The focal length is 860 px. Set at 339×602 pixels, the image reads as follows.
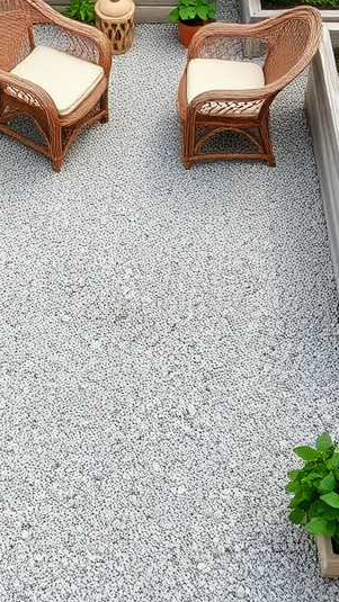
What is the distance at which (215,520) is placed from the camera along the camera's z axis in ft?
11.7

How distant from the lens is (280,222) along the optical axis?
457cm

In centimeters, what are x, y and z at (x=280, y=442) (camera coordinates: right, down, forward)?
(47, 60, 378)

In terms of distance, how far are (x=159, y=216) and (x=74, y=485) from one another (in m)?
1.55

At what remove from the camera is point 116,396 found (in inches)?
154

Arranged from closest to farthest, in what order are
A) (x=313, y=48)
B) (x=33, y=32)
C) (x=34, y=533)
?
(x=34, y=533) < (x=313, y=48) < (x=33, y=32)

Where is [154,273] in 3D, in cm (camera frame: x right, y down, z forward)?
(-7, -14, 434)

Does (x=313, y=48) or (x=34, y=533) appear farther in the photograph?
(x=313, y=48)

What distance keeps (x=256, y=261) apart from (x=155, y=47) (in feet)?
5.90

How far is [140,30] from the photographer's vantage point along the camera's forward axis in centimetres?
550

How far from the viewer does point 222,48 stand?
5.21 metres

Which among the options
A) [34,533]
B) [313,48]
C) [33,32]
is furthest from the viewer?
[33,32]

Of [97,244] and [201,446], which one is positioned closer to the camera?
[201,446]

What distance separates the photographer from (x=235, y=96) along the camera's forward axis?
4.33m

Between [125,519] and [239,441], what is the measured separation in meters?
0.59

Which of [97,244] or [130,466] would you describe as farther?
[97,244]

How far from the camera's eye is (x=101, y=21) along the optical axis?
16.8ft

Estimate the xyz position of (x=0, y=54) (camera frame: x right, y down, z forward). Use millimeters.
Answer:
(-947, -1381, 4716)

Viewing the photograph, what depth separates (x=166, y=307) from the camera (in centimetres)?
421

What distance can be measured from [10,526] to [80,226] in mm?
1619

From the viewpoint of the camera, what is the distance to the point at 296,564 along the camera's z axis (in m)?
3.47

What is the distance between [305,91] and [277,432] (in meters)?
2.24

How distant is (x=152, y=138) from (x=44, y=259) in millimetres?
1057
